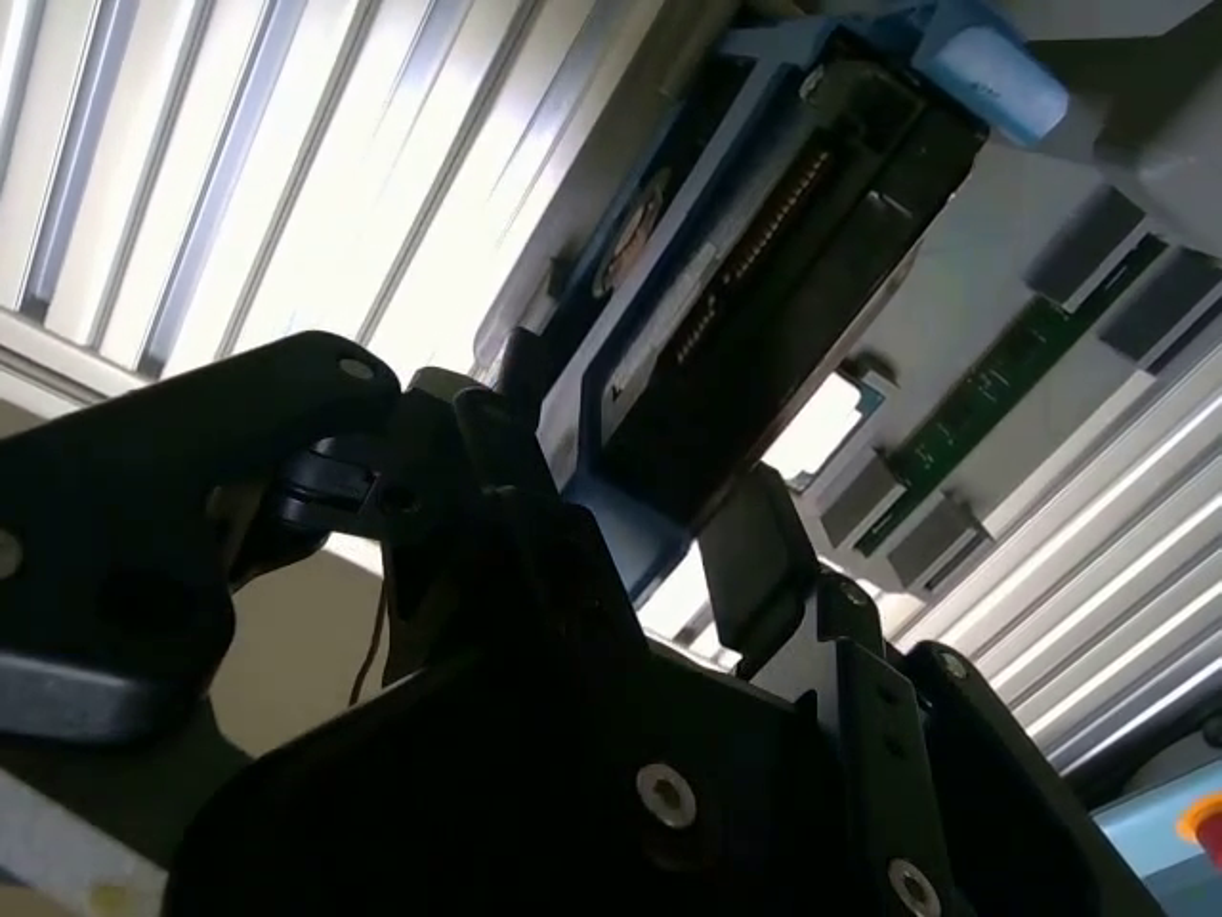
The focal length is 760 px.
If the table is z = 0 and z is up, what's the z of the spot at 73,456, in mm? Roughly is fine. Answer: 190 millimeters
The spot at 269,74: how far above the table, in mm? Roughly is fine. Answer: 0 millimeters
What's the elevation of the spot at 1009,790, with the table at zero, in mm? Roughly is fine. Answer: 194 millimeters
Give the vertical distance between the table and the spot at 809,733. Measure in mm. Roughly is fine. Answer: 194 millimeters
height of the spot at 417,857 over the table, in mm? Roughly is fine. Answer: 218 millimeters
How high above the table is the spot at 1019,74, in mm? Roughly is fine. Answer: 164 millimeters
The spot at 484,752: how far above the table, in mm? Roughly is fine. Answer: 207 millimeters
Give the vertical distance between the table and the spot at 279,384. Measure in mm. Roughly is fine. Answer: 170 millimeters
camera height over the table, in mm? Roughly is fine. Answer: 253 millimeters
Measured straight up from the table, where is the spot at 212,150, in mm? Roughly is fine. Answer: 0 millimeters
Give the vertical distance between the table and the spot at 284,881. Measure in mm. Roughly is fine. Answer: 222 millimeters
